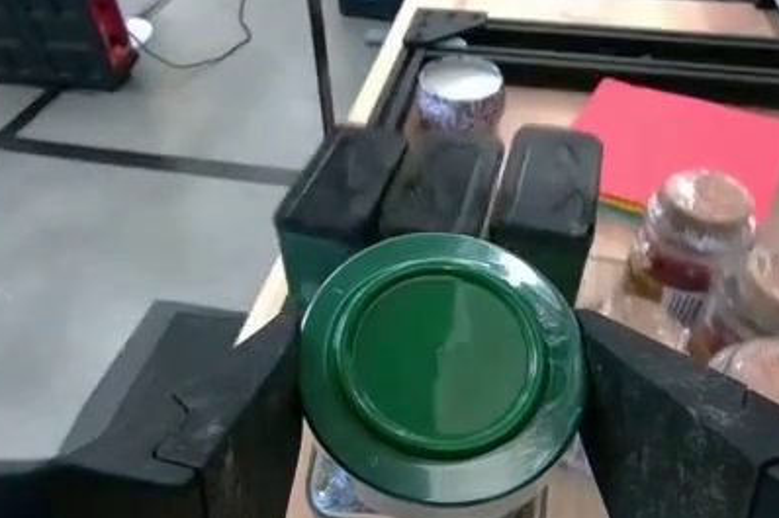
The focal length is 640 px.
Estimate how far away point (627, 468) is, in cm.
8.3
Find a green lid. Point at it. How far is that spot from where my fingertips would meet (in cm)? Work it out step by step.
Where the fingertips would meet: pixel (442, 340), depth: about 11.0 cm
Green lid: pixel (443, 364), depth: about 9.4 cm
Ahead = object depth - fingertip depth = 9.4 - 11.0 = -1.6 cm
Right of the fingertips: about -0.1 cm
Down from the fingertips: about 0.1 cm
Total distance = sqrt(ahead^2 + right^2 + down^2) = sqrt((-1.6)^2 + (-0.1)^2 + 0.1^2) = 1.6 cm
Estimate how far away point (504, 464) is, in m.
0.09
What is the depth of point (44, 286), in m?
1.48
